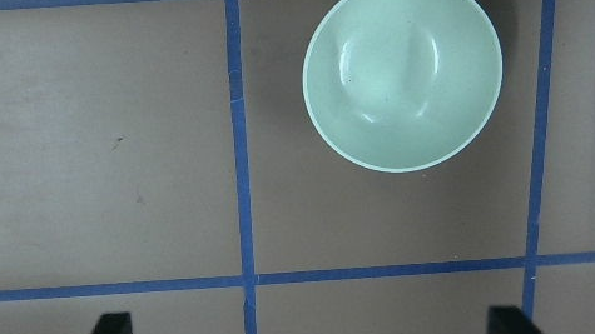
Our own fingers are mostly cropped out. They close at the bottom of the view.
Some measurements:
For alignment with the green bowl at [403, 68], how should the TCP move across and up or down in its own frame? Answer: Right: 9.4 centimetres and up: 6.0 centimetres
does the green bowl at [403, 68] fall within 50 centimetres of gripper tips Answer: Yes
